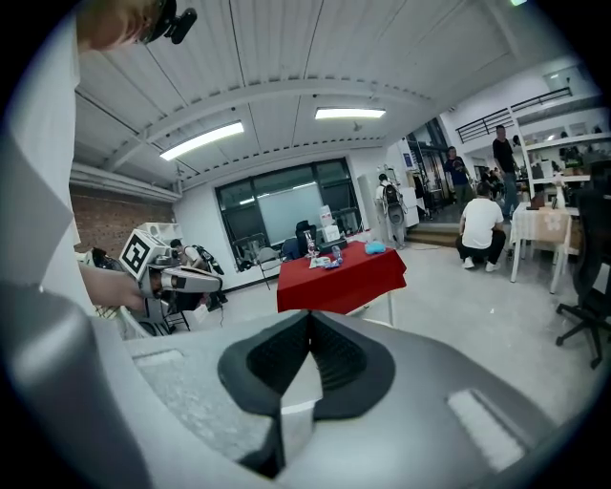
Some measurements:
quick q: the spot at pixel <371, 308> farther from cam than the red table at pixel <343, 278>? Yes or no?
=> Yes
